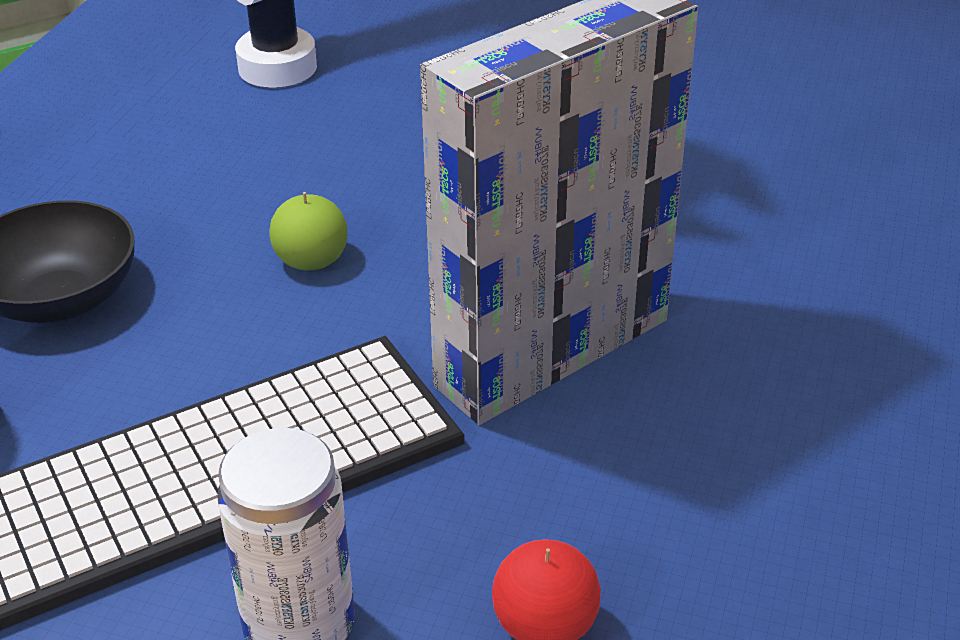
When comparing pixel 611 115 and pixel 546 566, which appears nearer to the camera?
pixel 546 566

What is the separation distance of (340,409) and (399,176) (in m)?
0.338

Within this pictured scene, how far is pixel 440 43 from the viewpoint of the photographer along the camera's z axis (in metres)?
1.491

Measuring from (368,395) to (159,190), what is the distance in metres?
0.371

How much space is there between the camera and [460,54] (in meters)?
0.890

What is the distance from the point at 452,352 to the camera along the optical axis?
1011mm

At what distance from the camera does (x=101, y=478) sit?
0.965m

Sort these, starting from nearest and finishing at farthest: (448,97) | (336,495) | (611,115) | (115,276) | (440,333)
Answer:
1. (336,495)
2. (448,97)
3. (611,115)
4. (440,333)
5. (115,276)

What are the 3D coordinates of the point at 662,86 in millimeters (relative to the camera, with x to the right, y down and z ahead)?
(128, -164, 961)

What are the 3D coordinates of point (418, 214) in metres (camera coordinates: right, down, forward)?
(-0.056, -0.096, 1.241)

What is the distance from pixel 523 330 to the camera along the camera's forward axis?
100.1 cm

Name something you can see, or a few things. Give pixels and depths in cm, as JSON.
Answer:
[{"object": "box", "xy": [552, 194], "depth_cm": 94.3}, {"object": "keyboard", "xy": [171, 475], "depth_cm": 96.5}]

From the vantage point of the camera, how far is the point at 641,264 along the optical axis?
1.055 metres

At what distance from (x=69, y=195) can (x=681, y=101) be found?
60.1cm

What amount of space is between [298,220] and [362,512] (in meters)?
0.289

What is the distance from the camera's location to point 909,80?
4.660 feet

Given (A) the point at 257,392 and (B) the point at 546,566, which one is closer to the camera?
(B) the point at 546,566

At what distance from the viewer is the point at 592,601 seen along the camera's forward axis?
0.841 metres
